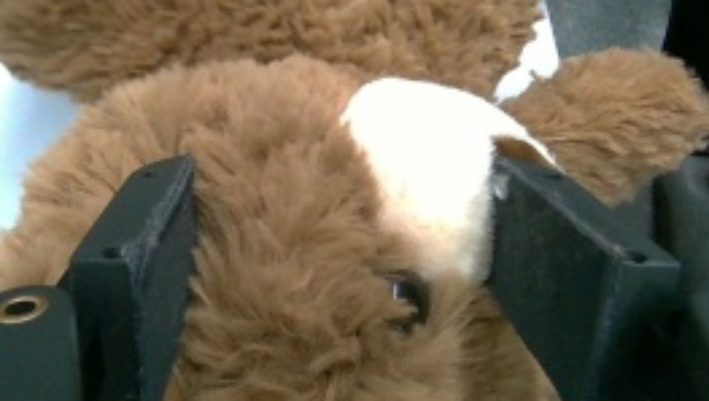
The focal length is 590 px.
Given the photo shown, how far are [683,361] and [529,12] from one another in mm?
132

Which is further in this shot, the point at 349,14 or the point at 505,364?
the point at 349,14

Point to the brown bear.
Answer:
(300, 173)

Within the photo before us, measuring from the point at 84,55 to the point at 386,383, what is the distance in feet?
0.419

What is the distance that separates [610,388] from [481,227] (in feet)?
0.097

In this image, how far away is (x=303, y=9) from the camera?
148mm

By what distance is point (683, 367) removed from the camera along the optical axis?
6.6 centimetres

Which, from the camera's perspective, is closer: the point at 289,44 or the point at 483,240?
the point at 483,240

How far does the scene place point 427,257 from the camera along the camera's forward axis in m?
0.092

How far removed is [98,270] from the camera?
65 millimetres

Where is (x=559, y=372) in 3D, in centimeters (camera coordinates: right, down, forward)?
(2.6, 2.2, 7.9)

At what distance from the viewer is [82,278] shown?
0.065 metres

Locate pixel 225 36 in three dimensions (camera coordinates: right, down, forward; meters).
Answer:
(-0.035, -0.044, 0.152)

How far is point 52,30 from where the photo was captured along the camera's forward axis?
153 mm

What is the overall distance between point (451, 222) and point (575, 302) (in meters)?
0.024

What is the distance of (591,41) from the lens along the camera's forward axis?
1219 mm

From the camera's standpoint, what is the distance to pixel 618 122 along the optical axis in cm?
17.4

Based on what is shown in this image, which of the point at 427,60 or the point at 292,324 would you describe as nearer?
the point at 292,324
